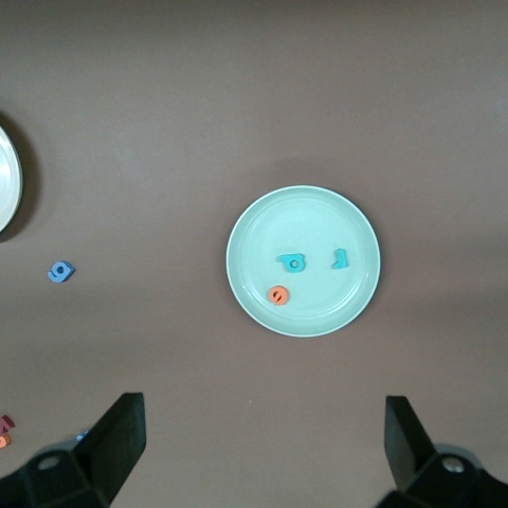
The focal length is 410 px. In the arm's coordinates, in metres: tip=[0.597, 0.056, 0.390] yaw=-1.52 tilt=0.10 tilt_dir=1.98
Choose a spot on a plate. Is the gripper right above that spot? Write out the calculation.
Plate: pixel (301, 240)
Going straight down, the gripper lands at: (311, 256)
Offset right in the image ≈ -0.014 m
Offset up in the image ≈ 0.022 m
Image right, in the arm's axes = (cos(yaw), sin(yaw)) = (cos(-1.52), sin(-1.52)) = (0.051, -0.999)
Image up, in the arm's axes = (-sin(yaw), cos(yaw)) = (0.999, 0.051)
Move = offset right × image right + offset up × image up = -0.014 × (0.051, -0.999) + 0.022 × (0.999, 0.051) = (0.021, 0.015) m
Target = tip + move = (0.597, 0.056) + (0.021, 0.015) = (0.618, 0.071) m
Length of the move = √(0.021² + 0.015²) = 0.026 m
Lined up (within 0.02 m)? 0.026 ≥ 0.02, so no
